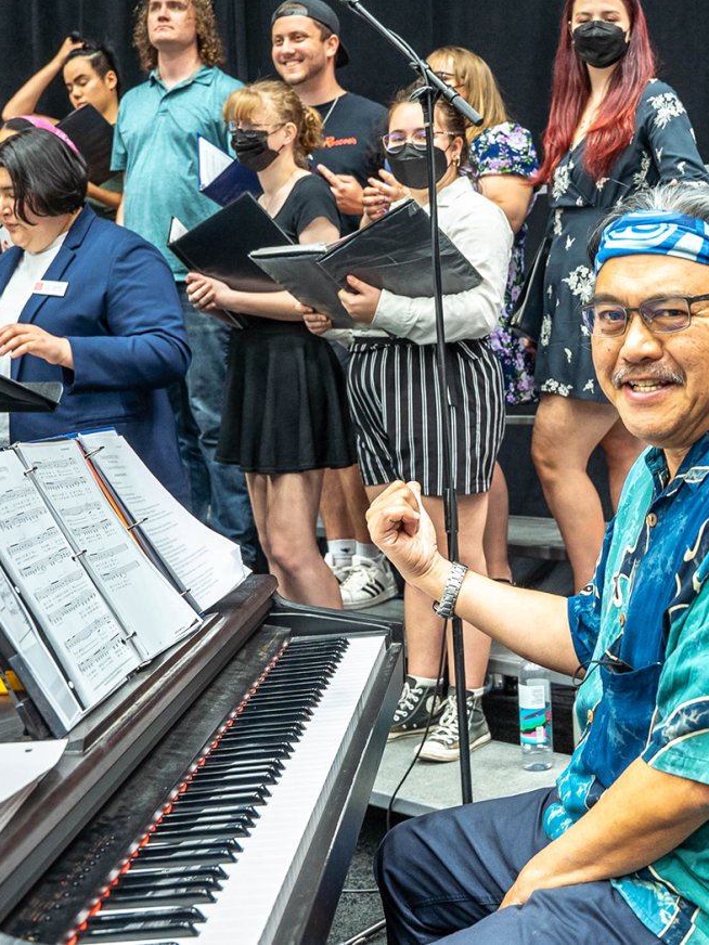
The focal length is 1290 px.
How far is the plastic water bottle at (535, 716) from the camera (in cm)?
301.2
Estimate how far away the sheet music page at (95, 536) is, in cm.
155.6
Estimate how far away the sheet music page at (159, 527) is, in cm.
182.0
